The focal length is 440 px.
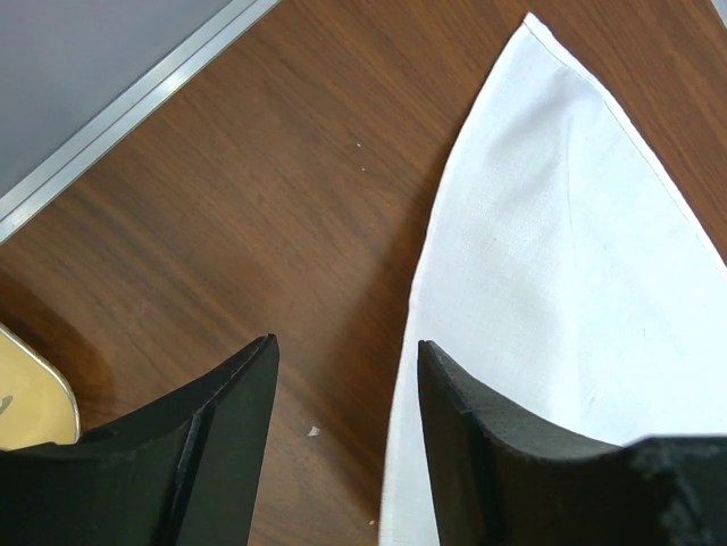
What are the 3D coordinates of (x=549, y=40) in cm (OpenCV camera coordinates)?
(13.8, -18.2, 33.8)

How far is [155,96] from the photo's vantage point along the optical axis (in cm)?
27.2

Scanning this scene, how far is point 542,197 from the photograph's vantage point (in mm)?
344

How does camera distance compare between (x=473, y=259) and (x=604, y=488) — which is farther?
(x=473, y=259)

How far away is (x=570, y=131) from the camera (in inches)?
13.71

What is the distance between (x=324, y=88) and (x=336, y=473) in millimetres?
272

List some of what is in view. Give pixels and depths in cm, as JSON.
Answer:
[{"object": "napkin", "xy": [568, 286], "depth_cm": 35.8}]

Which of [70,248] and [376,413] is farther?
[376,413]

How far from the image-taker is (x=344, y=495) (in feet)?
1.067

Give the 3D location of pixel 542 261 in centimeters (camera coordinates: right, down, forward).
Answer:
(13.5, -1.2, 34.9)

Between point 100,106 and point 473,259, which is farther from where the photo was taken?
point 473,259

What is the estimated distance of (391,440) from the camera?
0.331 metres

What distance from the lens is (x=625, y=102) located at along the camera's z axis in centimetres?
36.2

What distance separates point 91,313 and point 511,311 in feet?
0.963

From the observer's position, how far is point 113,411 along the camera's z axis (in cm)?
28.0

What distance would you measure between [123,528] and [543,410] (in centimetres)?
35.7

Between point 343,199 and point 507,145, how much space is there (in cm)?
13.4

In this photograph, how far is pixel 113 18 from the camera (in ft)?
0.787
